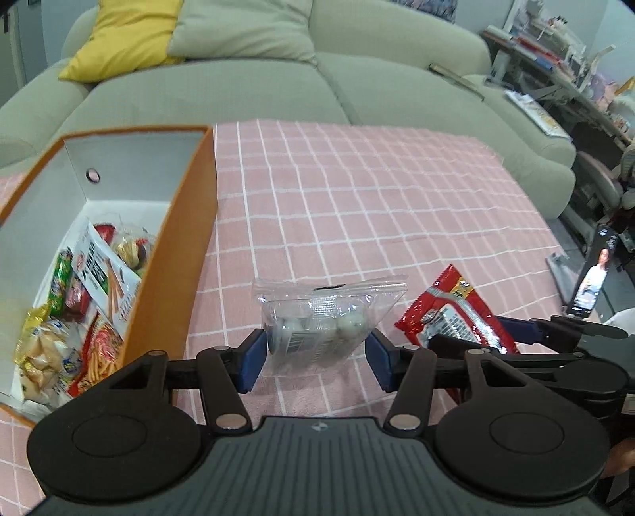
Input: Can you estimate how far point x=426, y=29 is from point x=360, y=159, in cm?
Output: 107.4
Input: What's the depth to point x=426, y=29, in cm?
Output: 94.1
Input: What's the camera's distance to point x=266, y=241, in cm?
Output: 33.4
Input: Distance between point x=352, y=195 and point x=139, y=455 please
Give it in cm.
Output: 39.5
